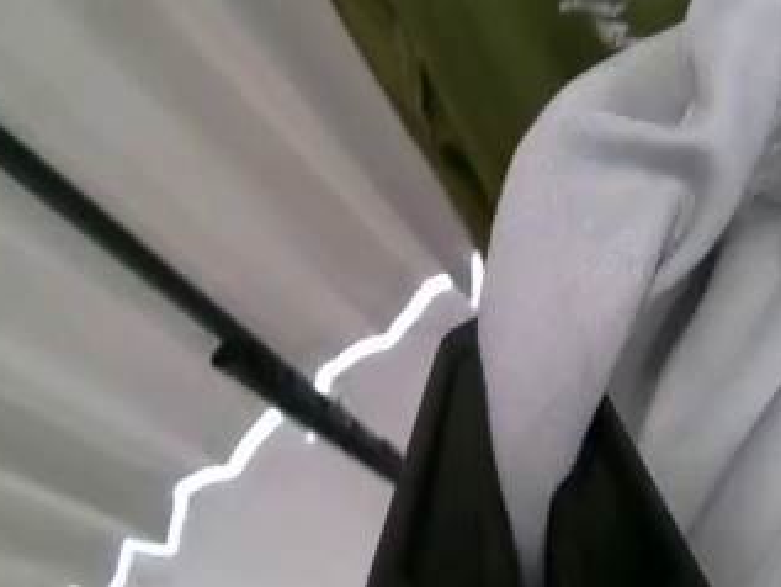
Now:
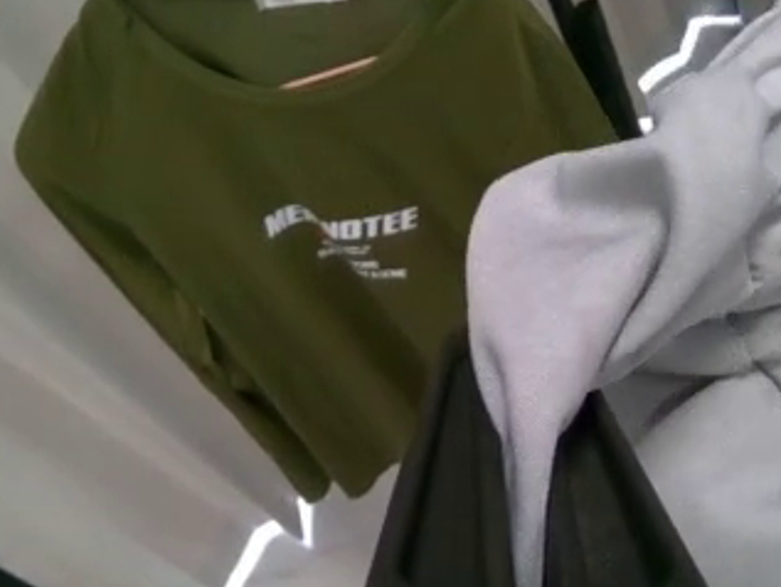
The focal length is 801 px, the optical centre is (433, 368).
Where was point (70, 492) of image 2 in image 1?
[260, 211]
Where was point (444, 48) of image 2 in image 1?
out of view
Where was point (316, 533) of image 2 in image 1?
[484, 298]
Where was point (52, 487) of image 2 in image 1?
[245, 204]
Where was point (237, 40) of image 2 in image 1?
out of view
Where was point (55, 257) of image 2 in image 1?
out of view
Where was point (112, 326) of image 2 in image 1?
[319, 49]
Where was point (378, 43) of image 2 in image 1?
out of view
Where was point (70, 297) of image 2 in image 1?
[282, 10]
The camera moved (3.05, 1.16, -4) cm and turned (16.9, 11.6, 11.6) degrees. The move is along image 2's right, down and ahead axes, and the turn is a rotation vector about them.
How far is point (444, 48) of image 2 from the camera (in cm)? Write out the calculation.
Same point in image 1: out of view, so can't triangulate
Depth by eye ~ 54.3 cm
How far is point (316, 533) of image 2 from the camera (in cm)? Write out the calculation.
Same point in image 1: (484, 298)
Lens distortion: small
With the camera's turn undone = (484, 298) rotated by (-16.9, -11.6, -11.6) degrees = (329, 544)
Disparity in x = 329 - 316 = 13 px
Pixels from centre = 329 - 433 = -104 px
Depth = (focal length * move right - pixels from centre * move ahead) / disparity = (801 * 3.05 - (-104) * (-4)) / 13 = (2443.05 - 416) / 13 = 2027.05 / 13 = 155.9 cm
